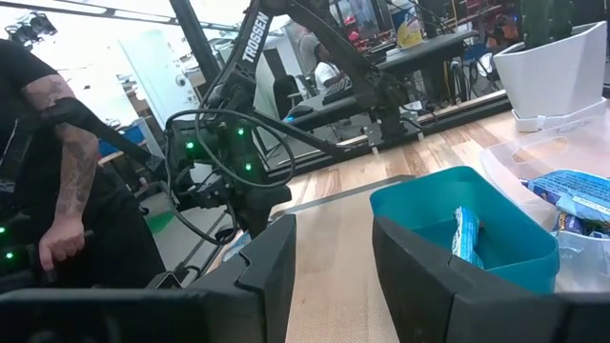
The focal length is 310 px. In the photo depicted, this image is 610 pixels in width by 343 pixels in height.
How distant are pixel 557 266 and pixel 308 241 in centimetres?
32.3

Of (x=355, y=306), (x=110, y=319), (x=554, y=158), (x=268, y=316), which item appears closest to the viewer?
(x=110, y=319)

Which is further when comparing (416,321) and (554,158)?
(554,158)

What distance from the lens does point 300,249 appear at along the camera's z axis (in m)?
0.47

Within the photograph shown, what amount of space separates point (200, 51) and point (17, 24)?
309.9 cm

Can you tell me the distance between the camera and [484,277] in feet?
0.21

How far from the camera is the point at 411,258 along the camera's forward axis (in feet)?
0.24

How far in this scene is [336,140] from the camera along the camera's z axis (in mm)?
894

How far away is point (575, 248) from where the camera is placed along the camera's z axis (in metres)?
0.27

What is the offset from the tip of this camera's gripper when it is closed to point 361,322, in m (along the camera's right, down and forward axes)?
(0.046, 0.131, 0.199)

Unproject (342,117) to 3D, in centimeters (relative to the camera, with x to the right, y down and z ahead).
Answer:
(12.6, -18.7, 104.9)

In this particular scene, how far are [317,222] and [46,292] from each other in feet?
1.66

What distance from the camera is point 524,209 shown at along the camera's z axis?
365 millimetres

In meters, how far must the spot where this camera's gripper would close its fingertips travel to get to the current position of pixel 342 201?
0.47

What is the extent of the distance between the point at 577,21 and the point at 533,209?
0.38 metres

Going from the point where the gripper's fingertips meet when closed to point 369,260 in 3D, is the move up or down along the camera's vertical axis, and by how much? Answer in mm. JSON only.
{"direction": "down", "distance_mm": 92}

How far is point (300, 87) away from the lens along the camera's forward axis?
345.1 cm

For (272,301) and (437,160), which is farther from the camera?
(437,160)

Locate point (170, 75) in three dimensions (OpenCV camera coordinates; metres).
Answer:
(-1.538, -1.106, 3.498)

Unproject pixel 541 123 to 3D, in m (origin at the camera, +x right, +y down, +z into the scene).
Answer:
(0.396, -0.083, 0.512)

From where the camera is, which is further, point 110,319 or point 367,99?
point 367,99

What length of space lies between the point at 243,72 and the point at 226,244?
0.32 meters

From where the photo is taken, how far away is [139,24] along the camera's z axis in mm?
3328

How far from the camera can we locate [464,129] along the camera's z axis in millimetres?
663

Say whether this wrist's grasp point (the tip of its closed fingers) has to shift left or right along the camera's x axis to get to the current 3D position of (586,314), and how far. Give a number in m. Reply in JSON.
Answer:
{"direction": "right", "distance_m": 0.022}

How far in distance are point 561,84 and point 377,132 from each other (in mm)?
354

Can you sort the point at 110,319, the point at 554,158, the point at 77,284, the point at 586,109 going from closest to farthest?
the point at 110,319 < the point at 554,158 < the point at 586,109 < the point at 77,284
